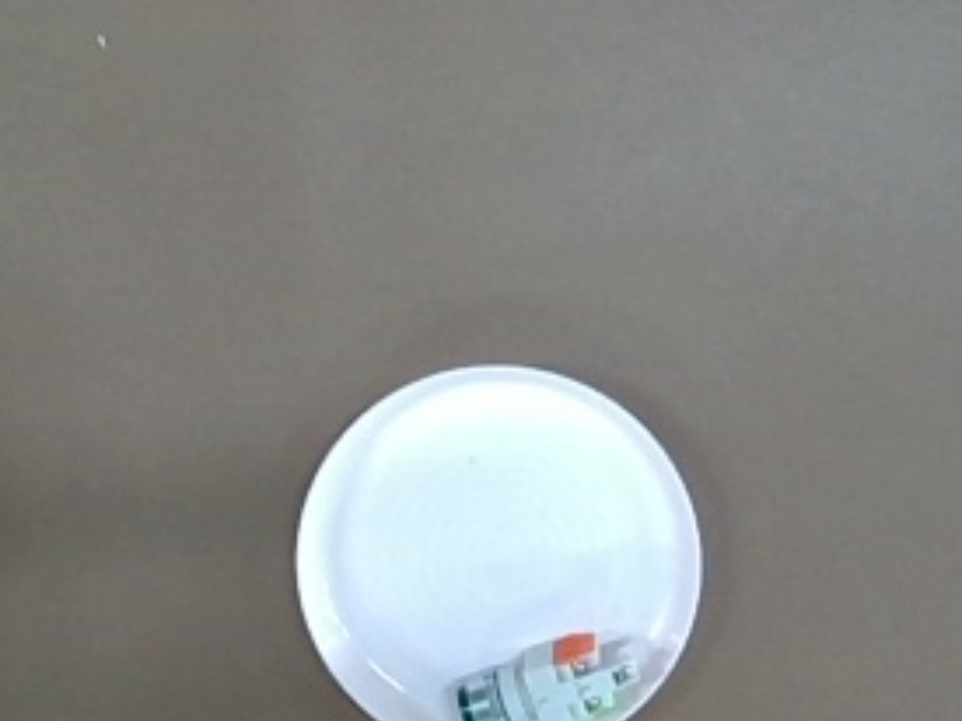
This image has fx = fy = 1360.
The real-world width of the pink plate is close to 18.5 cm.
